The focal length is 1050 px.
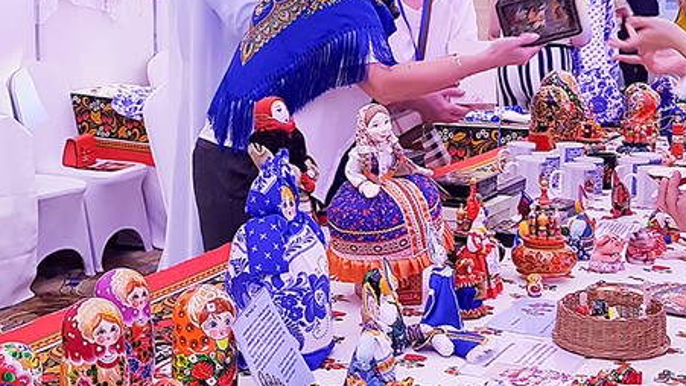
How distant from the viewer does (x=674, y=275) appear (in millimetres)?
1985

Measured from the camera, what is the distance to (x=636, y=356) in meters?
1.55

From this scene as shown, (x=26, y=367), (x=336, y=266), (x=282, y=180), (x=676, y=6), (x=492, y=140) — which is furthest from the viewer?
(x=676, y=6)

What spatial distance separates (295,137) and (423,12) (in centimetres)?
193

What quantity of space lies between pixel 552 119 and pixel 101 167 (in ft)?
7.58

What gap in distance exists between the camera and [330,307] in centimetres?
147

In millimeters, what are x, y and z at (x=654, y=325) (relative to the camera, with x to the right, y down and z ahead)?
(455, 193, 1563)

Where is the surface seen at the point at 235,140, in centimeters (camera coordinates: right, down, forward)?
(-23, -11, 222)

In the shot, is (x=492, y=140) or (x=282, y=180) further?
(x=492, y=140)

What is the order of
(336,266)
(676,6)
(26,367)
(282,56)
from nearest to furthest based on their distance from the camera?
(26,367), (336,266), (282,56), (676,6)

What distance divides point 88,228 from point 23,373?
336cm

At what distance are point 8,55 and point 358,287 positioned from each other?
3117 millimetres

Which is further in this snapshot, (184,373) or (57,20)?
(57,20)

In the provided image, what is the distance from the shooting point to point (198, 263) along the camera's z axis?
6.33 feet

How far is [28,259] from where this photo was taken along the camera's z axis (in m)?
3.99

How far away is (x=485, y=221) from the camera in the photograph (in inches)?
75.4

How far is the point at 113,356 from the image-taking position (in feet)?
3.89

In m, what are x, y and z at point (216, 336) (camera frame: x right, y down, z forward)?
(-0.15, 0.17, 1.27)

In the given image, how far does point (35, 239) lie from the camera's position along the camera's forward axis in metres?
4.04

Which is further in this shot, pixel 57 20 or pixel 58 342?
pixel 57 20

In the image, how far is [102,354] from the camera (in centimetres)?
118

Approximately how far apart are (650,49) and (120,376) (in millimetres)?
1502

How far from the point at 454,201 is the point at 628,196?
0.44 meters
